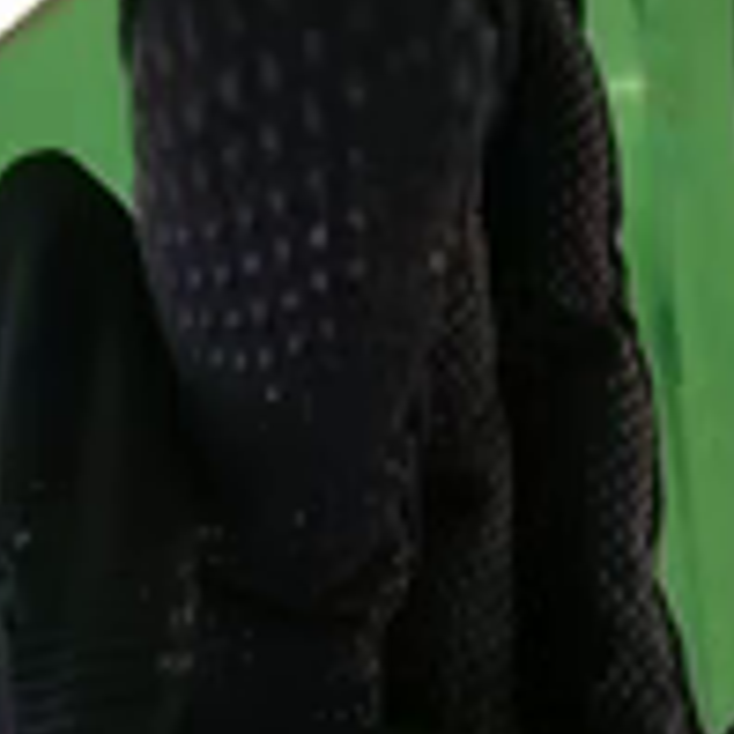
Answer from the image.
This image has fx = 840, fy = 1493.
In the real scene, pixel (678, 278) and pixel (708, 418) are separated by 0.14 meters, point to point.
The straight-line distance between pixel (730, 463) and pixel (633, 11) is 0.45 meters.
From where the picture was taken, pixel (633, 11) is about 1.31 meters away.
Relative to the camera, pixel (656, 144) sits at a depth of 1.34 meters.
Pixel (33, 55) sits 1.21 meters from the camera.
